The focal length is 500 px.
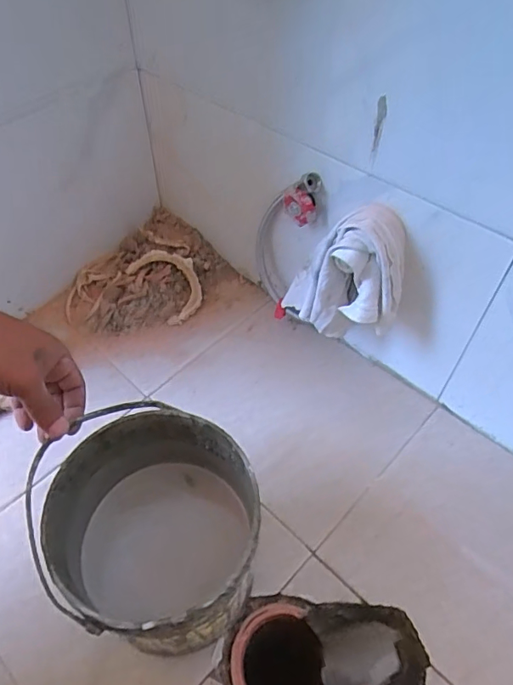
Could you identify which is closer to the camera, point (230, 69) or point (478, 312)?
point (478, 312)

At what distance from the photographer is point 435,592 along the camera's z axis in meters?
0.562

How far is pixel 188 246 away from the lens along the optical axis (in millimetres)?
857

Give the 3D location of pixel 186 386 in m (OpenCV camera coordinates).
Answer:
(-0.100, 0.062, 0.716)

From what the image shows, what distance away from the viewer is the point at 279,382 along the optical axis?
0.730 m

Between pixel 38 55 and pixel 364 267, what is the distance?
1.330 ft

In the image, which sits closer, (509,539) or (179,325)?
(509,539)

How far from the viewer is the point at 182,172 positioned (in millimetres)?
864

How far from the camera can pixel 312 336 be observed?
77.5 cm

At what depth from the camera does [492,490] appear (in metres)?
0.632

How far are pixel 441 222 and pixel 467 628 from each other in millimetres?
437

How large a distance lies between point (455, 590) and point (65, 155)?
754 millimetres

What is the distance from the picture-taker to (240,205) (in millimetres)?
923

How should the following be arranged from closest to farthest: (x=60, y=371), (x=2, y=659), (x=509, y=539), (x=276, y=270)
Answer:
(x=60, y=371), (x=2, y=659), (x=509, y=539), (x=276, y=270)

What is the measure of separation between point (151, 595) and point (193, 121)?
63.9cm

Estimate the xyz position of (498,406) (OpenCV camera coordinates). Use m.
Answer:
(0.309, 0.082, 0.640)

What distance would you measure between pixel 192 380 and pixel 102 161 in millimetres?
373

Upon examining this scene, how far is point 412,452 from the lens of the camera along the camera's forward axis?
0.657 m

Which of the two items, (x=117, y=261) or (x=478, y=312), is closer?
(x=478, y=312)

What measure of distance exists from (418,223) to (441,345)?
0.589 ft

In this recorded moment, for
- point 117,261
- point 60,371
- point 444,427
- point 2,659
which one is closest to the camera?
point 60,371

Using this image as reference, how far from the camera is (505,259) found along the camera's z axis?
1.649 feet

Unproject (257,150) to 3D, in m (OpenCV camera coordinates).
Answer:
(0.002, -0.317, 0.829)
